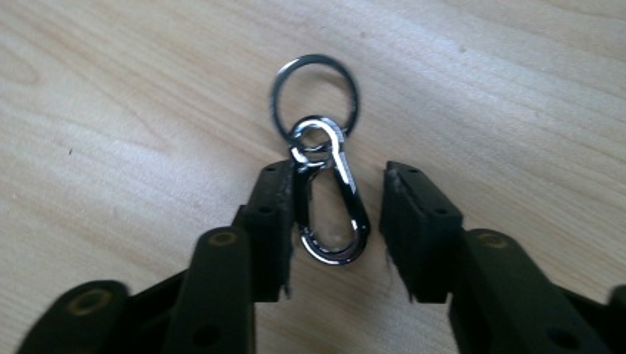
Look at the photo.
**Estimate the camera's range to point (583, 189).**
108 millimetres

**Estimate how far from the lens point (421, 245) is.**
71 millimetres

**Estimate depth: point (200, 171).**
109 millimetres

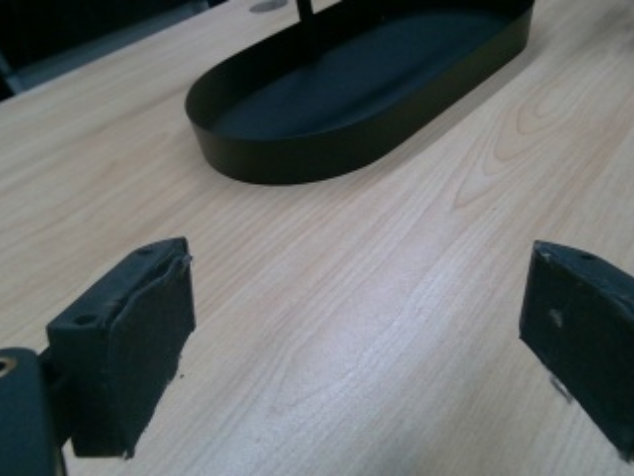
**Estimate the camera's range to point (539, 272).**
87 millimetres

**Estimate how far from the lens point (434, 268) is.**
186 millimetres

**Estimate depth: point (397, 300).**
177 millimetres

